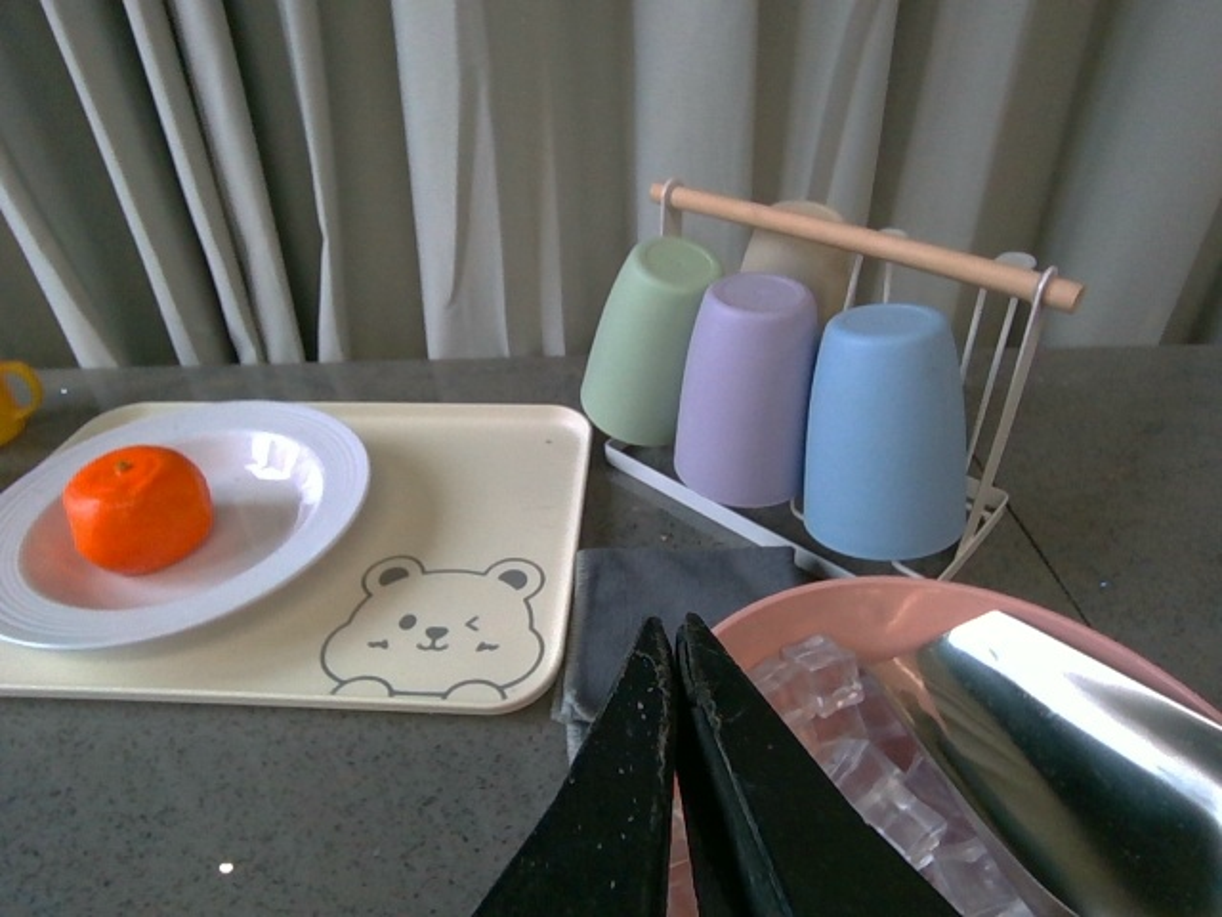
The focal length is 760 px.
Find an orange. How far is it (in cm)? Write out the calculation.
Pixel: (138, 505)
Edge pixels: (122, 450), (156, 567)
Span in the image = sqrt((156 - 122)**2 + (567 - 450)**2) = 122 px
Physical span ~ 6.9 cm
Distance from the camera = focal length * physical span / span in the image = 760 * 6.9 / 122 = 43.0 cm
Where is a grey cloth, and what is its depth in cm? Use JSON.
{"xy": [625, 587], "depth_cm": 40.3}
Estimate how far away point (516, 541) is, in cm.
45.3
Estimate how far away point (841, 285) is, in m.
0.449
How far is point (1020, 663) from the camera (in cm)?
26.8
